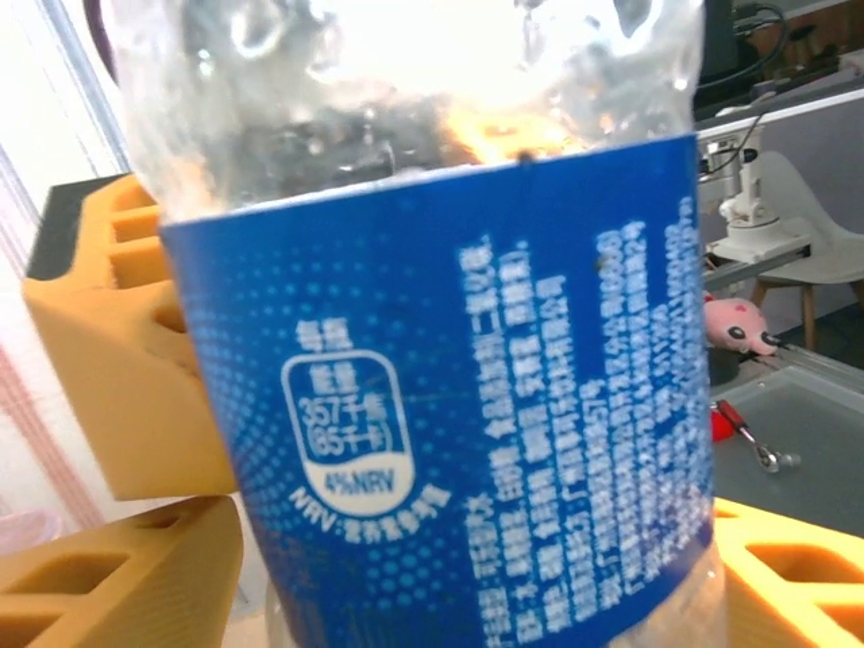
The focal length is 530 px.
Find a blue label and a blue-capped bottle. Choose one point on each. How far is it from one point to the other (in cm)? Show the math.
Blue label: pixel (454, 363), depth ≈ 4.6 cm
Blue-capped bottle: pixel (427, 201), depth ≈ 4.4 cm
Gap in the image plane ≈ 1.4 cm
Depth gap = 4.6 - 4.4 = 0.2 cm
Straight-line distance = sqrt(gap in the image plane^2 + depth gap^2) = sqrt(1.4^2 + 0.2^2) = 1.4 cm
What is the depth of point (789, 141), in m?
2.006
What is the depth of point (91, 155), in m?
0.560
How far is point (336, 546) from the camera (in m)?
0.053
